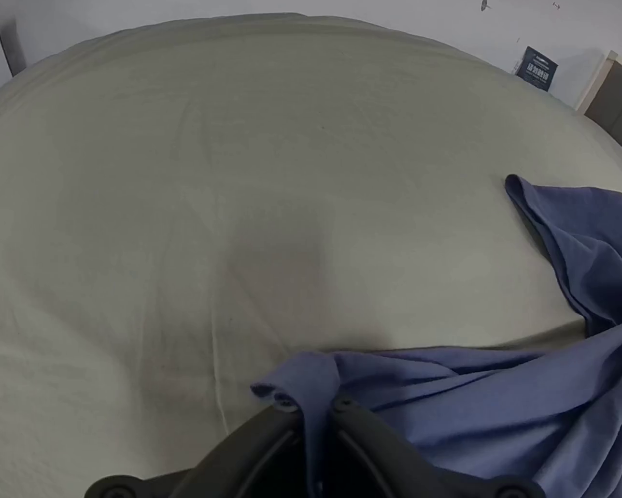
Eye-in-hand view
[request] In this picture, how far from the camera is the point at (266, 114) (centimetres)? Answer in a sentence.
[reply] Along the camera's viewing axis, the point at (266, 114) is 19 centimetres out.
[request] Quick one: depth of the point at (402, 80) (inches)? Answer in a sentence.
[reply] The distance between the lens and the point at (402, 80) is 11 inches.
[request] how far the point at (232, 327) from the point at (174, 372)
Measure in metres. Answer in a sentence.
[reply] distance from the point at (232, 327) to the point at (174, 372) is roughly 0.03 metres
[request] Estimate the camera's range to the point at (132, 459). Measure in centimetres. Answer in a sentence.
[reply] The depth of the point at (132, 459) is 7 centimetres.
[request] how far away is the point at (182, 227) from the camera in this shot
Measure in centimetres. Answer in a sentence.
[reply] Seen from the camera, the point at (182, 227) lies at a depth of 13 centimetres.
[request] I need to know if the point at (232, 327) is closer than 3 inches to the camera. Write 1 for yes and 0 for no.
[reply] 0
